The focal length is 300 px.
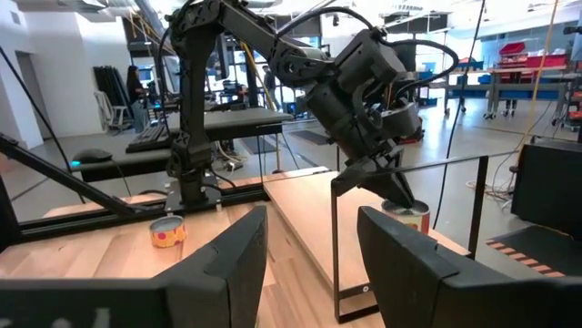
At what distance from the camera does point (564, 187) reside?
1818 mm

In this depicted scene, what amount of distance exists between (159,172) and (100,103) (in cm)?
456.0

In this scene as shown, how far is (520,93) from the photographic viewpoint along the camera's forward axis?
4.309 meters

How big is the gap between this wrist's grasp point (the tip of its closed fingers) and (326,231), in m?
0.371

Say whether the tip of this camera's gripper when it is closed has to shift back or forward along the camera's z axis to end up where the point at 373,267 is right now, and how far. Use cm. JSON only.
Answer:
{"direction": "back", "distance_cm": 1.8}

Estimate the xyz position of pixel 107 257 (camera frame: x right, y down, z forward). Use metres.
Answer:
(-0.324, 0.162, 0.519)

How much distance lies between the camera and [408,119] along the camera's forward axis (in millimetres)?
367

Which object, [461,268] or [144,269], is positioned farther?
[144,269]

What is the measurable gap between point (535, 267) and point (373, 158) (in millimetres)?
1859

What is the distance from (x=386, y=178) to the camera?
39.6 cm

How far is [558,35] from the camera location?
13.134ft

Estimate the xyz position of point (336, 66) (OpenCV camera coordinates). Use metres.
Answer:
(0.062, -0.134, 0.393)

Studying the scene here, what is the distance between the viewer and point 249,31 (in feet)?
1.493

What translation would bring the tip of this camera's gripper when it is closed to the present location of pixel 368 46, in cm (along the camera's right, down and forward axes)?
(8.6, -16.5, 25.0)

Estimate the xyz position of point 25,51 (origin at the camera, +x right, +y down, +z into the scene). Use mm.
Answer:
(-4014, -1735, 4418)

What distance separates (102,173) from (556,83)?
516.0 centimetres

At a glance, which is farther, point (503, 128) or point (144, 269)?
point (503, 128)

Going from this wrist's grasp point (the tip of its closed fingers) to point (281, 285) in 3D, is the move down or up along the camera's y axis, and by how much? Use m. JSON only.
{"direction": "down", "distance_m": 0.152}

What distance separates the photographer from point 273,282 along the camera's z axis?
427mm

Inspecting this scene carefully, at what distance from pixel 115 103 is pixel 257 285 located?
213.84 inches

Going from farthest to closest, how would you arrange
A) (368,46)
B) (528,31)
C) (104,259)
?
(528,31) → (104,259) → (368,46)

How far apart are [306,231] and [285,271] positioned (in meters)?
0.068

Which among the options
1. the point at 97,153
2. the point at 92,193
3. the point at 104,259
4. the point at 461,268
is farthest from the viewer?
the point at 97,153

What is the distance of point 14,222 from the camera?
58.2 cm

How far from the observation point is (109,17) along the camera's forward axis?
4557mm

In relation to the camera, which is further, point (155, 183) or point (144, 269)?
point (155, 183)

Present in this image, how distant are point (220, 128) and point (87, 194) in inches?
20.24
